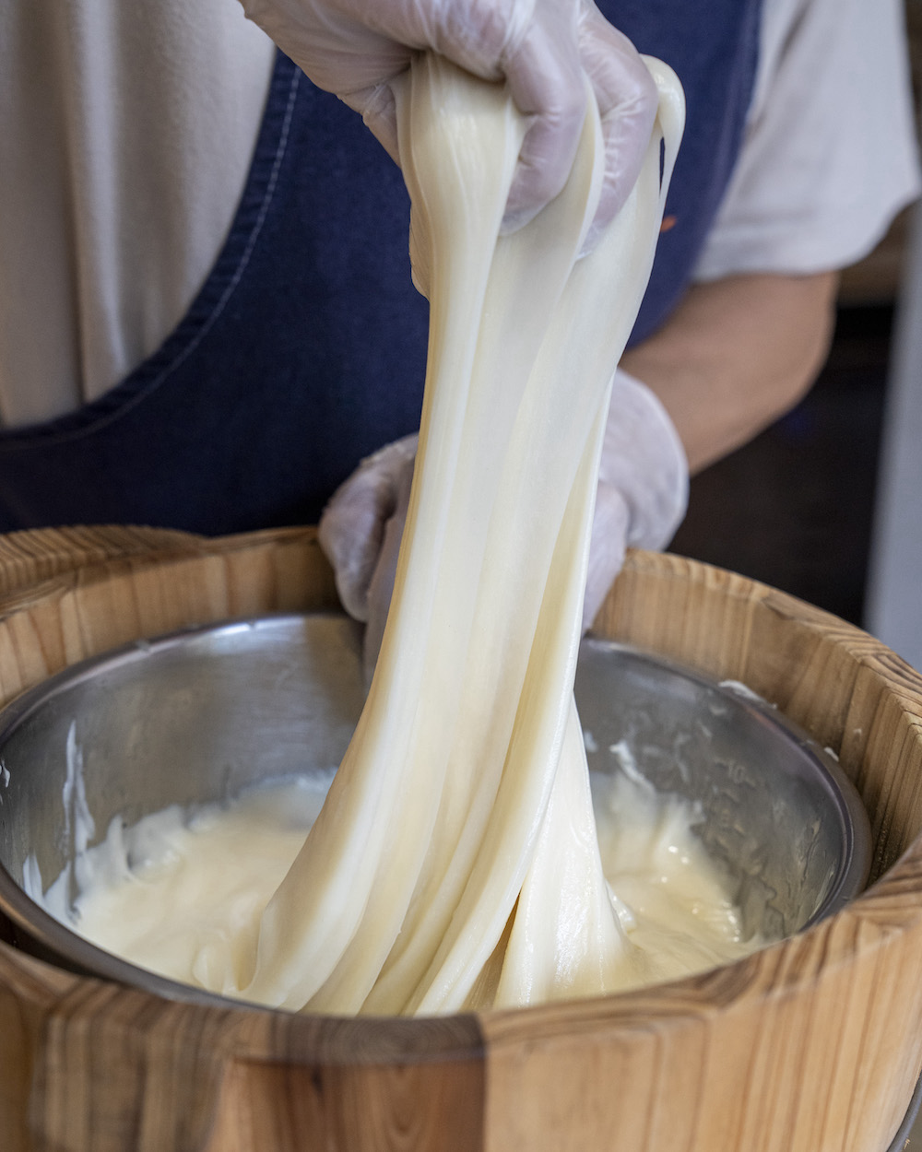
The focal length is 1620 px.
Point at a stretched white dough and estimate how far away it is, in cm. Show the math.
Location: (483, 602)
Opposite edges: (428, 1009), (503, 90)
Span in the image = sqrt((503 - 428)**2 + (1009 - 90)**2) = 922 px
Real span ~ 38.0 cm
Depth = focal length * real span / span in the image = 1620 * 38.0 / 922 = 66.8 cm
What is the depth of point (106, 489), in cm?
94.5
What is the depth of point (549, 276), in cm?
65.0
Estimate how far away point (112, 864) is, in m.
0.776
